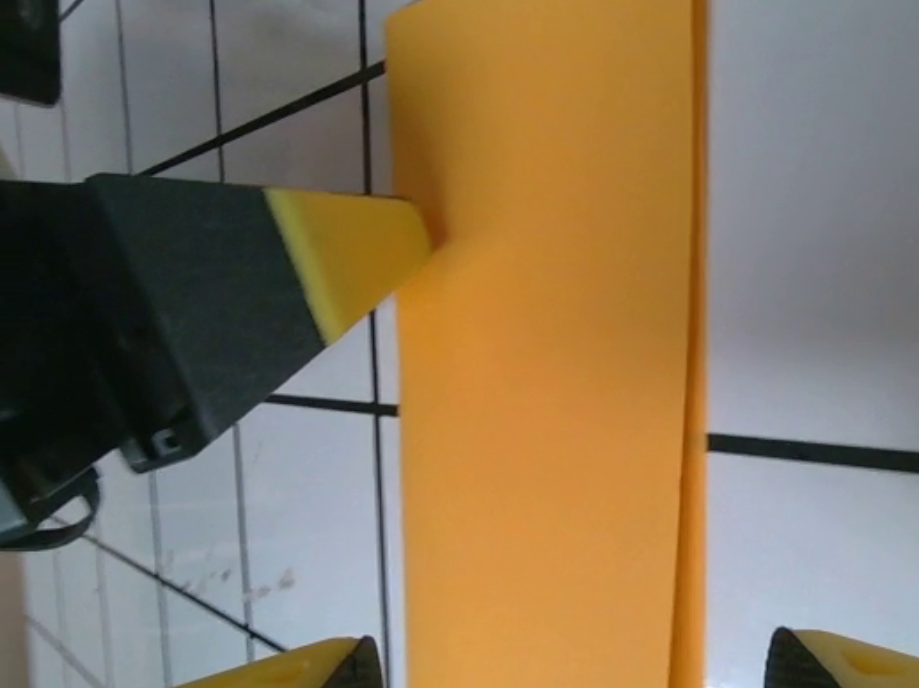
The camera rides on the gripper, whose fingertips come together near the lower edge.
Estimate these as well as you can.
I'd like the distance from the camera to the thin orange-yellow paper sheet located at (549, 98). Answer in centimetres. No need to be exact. 16
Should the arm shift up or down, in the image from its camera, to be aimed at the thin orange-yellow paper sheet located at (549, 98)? up
